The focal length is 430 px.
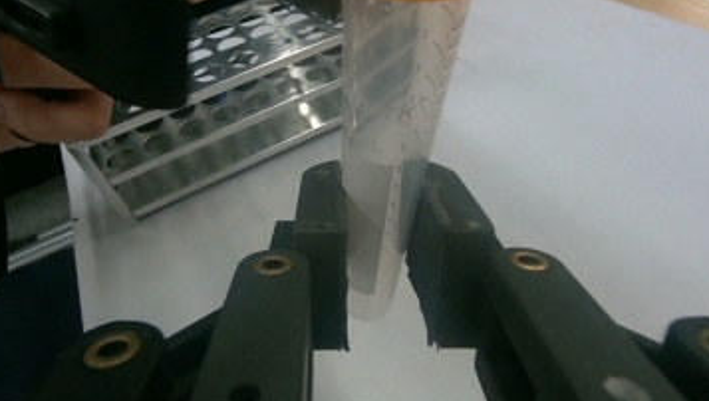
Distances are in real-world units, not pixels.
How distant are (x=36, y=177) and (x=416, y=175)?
155.5cm

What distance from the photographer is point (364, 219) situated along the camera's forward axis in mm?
89

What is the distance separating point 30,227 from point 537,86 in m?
1.40

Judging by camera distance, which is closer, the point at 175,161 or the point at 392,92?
the point at 392,92

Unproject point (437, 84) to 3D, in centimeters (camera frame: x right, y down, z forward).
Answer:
(1.2, -1.7, 6.5)

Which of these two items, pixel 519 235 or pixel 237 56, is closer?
pixel 519 235

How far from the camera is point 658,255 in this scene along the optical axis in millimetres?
221

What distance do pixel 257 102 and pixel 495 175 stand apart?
163mm

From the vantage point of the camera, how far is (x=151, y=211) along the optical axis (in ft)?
0.94

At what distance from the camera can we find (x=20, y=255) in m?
1.15

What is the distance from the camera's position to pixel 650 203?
244 mm

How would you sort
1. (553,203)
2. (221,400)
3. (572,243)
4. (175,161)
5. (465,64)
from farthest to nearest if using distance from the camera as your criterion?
(465,64), (175,161), (553,203), (572,243), (221,400)

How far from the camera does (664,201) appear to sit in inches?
9.60

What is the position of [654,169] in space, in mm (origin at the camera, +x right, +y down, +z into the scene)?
(179, -18, 260)

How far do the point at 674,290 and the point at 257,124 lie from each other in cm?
26.3

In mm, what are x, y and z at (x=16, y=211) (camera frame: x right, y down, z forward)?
(-1012, 33, 1260)

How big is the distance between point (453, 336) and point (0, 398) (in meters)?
0.29

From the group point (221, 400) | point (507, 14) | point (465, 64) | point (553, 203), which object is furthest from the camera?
point (507, 14)

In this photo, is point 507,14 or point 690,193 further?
point 507,14

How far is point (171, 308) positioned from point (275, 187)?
0.10 metres

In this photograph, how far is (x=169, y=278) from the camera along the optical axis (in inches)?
9.69

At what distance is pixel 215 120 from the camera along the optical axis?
282mm

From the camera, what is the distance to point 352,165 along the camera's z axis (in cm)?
8.1
